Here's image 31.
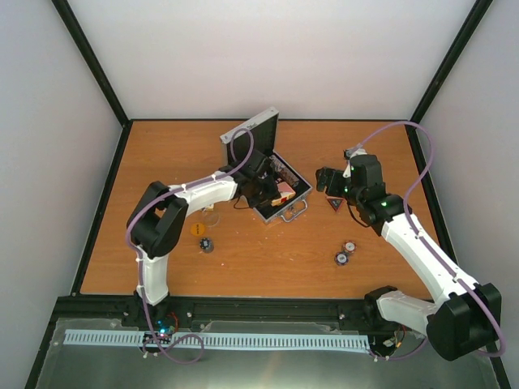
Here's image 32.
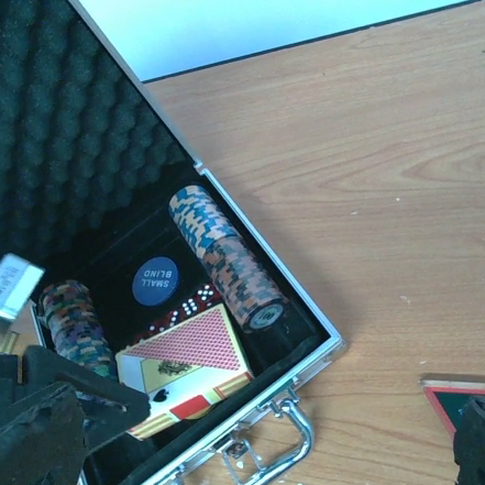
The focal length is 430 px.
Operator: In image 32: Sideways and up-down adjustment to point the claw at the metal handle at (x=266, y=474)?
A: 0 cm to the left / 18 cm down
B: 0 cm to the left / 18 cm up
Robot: A
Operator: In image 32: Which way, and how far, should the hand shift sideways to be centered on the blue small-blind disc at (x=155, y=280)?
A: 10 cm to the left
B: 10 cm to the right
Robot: A
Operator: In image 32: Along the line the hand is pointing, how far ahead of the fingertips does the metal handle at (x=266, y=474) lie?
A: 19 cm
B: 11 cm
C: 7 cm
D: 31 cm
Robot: B
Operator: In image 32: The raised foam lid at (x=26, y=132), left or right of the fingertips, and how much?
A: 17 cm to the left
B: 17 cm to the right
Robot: A
